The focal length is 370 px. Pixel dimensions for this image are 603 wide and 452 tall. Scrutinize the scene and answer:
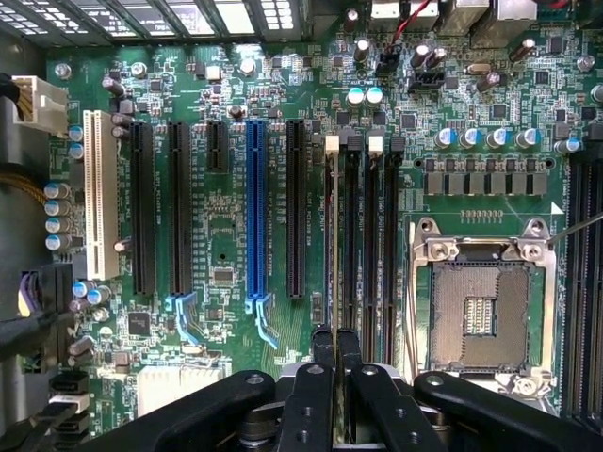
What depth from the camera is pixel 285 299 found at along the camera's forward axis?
19.8cm

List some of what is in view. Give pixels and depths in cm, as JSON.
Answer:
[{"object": "ram", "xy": [331, 234], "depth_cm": 19.3}]

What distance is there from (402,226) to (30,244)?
195mm

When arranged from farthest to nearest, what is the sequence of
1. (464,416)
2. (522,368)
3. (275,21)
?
(522,368) → (275,21) → (464,416)

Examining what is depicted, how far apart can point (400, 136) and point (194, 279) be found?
0.435ft

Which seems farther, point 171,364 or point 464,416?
point 171,364

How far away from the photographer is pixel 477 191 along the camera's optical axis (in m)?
0.184

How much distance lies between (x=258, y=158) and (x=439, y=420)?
5.40 inches

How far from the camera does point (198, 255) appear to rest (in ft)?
0.654

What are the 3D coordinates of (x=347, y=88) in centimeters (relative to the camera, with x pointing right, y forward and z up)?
(2.4, 19.1, 7.4)

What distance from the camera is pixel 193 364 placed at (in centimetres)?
19.6

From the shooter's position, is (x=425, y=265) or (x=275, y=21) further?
(x=425, y=265)

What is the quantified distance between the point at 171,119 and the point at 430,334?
177 mm

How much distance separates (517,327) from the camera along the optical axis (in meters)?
0.191

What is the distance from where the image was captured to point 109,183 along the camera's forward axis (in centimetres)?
19.1

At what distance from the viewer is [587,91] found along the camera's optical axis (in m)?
0.186

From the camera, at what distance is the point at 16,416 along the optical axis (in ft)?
0.637

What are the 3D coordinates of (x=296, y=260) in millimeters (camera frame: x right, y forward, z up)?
(-2, 192, -16)
